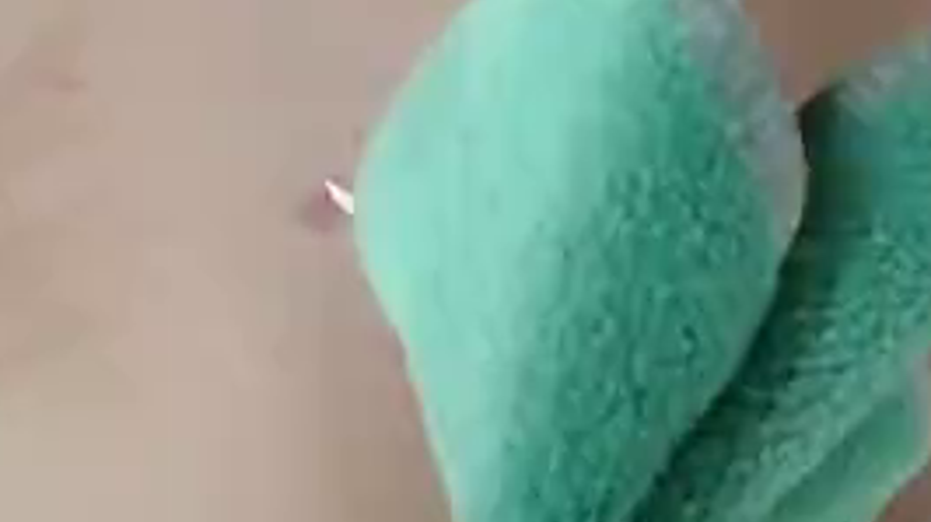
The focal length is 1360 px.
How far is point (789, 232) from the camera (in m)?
0.13
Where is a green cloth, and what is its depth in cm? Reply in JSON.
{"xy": [666, 285], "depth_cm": 12.2}
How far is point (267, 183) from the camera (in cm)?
45.0
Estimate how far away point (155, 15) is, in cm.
44.3
